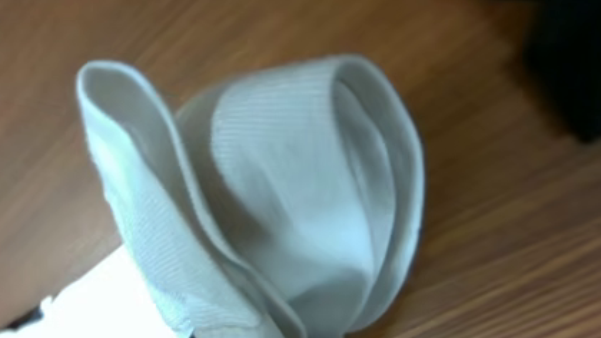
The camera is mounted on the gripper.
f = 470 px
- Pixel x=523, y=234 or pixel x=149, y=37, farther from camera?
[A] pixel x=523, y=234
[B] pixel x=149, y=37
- B
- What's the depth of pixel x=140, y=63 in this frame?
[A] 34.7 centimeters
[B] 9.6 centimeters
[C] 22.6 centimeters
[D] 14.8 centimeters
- A
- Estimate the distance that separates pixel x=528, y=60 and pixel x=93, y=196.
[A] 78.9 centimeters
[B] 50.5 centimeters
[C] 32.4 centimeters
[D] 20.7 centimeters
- C
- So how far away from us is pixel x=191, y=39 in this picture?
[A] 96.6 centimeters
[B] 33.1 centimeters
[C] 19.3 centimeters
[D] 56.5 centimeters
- B
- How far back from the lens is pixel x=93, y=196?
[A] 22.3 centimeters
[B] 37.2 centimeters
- B
